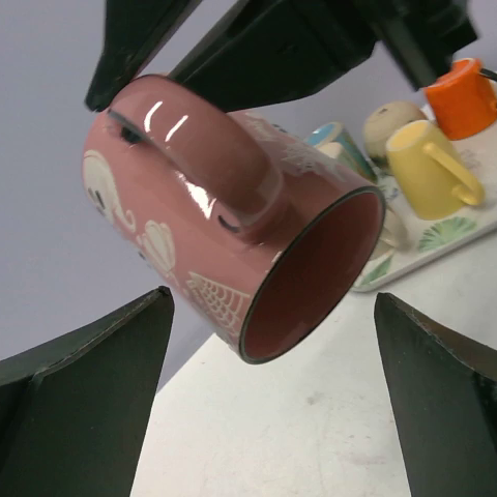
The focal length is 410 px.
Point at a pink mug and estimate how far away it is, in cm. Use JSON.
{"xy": [249, 220], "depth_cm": 11.6}
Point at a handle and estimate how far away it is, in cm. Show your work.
Location: (469, 192)
Edge pixels: (424, 145), (480, 202)
Size in the image = sqrt((480 - 424)^2 + (202 - 145)^2) = 80 px
Physical size: about 8.9 cm
Depth = focal length * physical size / size in the image = 410 * 8.9 / 80 = 45.6 cm
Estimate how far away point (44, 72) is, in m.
0.484
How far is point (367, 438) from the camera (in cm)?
35.8
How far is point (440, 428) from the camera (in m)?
0.086
